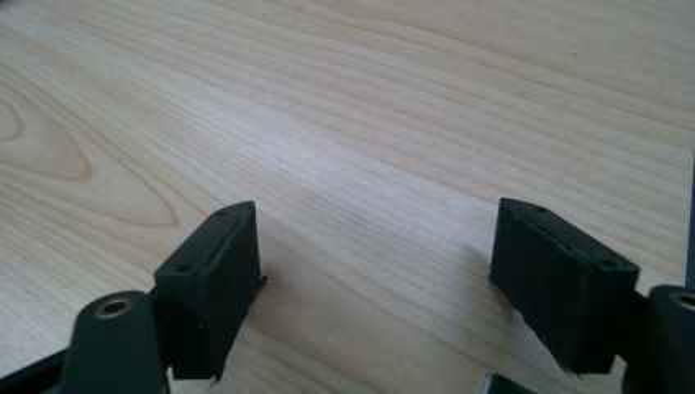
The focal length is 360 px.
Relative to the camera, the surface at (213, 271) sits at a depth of 6.4 centimeters.
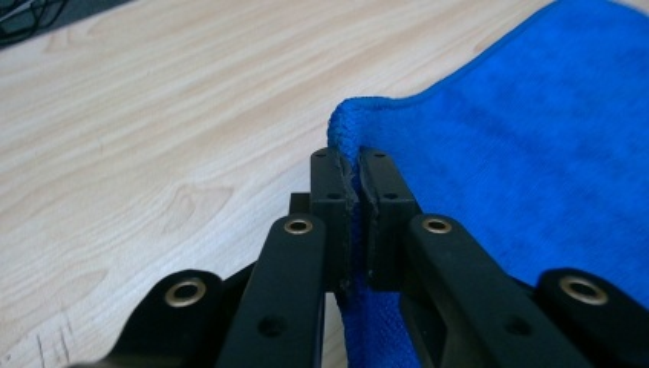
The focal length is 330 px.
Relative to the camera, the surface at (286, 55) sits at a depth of 21.3 centimeters.
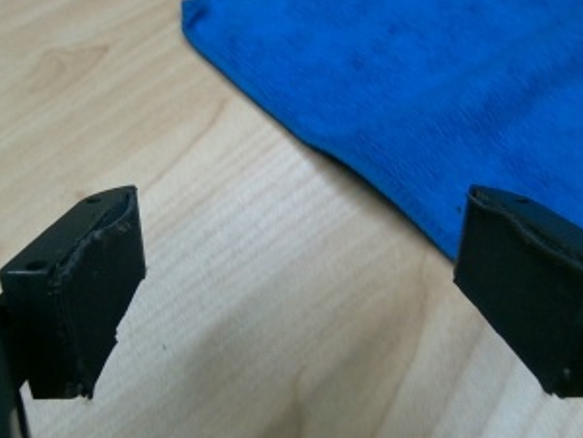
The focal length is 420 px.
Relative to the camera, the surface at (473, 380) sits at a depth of 11.8 centimeters.
